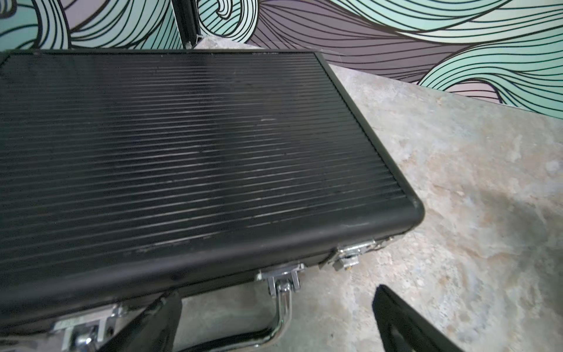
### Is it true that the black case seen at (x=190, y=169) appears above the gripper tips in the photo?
Yes.

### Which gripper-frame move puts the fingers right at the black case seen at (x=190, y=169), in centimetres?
Measured from the fingertips in the gripper frame, the black case lies 5.7 centimeters to the left, 3.5 centimeters up and 5.6 centimeters forward.

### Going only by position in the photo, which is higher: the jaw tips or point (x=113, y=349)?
The jaw tips are higher in the photo.

